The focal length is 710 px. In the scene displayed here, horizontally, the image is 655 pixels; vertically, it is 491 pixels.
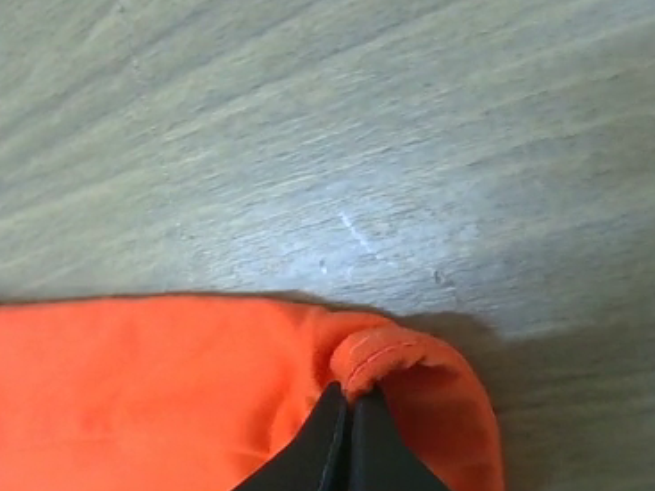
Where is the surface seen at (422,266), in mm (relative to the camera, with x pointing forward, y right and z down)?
(149, 20, 5)

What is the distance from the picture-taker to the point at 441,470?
0.15 m

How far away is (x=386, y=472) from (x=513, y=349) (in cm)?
5.7

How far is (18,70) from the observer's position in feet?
0.64

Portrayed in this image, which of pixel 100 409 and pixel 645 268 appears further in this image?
pixel 100 409

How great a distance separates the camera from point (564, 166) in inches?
5.24

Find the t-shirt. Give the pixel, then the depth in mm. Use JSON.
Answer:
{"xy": [75, 393], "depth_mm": 196}

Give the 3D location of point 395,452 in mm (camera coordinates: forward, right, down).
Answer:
(102, 10, 31)

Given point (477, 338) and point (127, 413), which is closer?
point (477, 338)

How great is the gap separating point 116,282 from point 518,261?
0.11 meters

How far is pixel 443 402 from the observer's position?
0.473ft

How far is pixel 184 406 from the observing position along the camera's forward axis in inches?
7.10

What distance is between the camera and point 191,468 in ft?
0.60

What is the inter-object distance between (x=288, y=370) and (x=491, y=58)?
0.267 feet

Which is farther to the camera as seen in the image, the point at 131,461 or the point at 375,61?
the point at 131,461

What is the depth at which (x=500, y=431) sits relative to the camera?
0.14m

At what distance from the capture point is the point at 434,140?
0.14 meters

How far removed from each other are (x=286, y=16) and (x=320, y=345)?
0.07 meters
